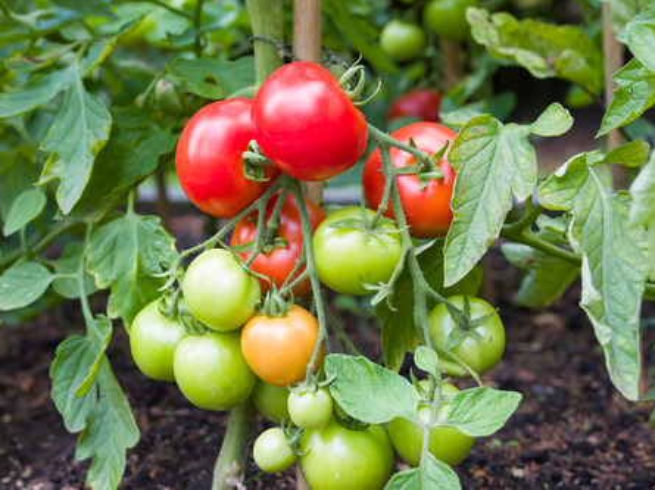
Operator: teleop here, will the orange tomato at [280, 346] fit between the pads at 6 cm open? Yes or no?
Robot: Yes
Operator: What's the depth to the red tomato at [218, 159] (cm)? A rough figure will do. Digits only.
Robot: 68
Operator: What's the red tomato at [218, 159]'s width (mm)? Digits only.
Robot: 63
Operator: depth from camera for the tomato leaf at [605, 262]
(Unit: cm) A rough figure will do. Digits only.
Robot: 61
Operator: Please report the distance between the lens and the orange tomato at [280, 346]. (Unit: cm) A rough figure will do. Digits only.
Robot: 63
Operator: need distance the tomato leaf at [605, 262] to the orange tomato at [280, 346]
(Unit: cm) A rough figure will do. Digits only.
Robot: 17
